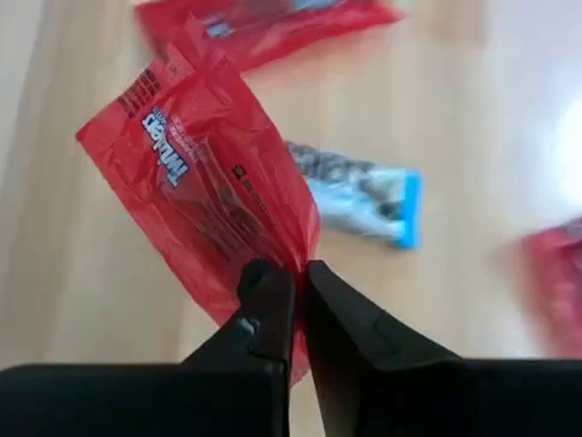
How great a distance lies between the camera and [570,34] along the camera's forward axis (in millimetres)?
221

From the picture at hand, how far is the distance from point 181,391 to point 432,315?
146mm

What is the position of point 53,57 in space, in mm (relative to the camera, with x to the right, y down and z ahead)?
(-97, -66, 154)

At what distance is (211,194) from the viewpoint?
108 mm

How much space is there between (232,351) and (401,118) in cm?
15.2

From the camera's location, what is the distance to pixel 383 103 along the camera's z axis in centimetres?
18.3

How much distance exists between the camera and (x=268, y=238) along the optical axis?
0.105 meters

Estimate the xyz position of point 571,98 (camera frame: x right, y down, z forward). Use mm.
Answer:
(144, -61, 209)

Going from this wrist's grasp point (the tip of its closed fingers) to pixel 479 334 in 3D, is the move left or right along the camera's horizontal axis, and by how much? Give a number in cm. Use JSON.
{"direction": "right", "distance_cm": 7.2}

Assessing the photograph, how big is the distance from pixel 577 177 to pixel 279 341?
19.7cm

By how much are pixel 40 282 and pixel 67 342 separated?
2.3 cm

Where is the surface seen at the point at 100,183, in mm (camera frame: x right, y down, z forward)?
(-73, -13, 146)

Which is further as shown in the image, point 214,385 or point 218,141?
point 218,141

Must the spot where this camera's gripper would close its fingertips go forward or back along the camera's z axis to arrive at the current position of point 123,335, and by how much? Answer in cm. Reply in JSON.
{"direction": "forward", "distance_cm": 2.5}

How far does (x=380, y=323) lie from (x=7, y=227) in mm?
134

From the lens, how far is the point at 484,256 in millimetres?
174

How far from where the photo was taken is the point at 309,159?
15.8 centimetres

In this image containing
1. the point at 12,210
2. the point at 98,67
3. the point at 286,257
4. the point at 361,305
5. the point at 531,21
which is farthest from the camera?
the point at 531,21

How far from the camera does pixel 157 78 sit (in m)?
0.111

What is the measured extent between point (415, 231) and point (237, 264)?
0.283ft

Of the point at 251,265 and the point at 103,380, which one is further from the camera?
the point at 251,265

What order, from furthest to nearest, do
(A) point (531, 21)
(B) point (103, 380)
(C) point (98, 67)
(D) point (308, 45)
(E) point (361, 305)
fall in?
1. (A) point (531, 21)
2. (D) point (308, 45)
3. (C) point (98, 67)
4. (E) point (361, 305)
5. (B) point (103, 380)

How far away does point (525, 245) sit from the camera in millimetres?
179

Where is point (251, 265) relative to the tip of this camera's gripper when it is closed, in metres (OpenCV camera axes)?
(-0.015, -0.005, -0.002)

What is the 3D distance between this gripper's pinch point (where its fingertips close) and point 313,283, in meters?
0.019

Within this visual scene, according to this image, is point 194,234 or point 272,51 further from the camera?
point 272,51

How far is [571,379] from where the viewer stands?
36 mm
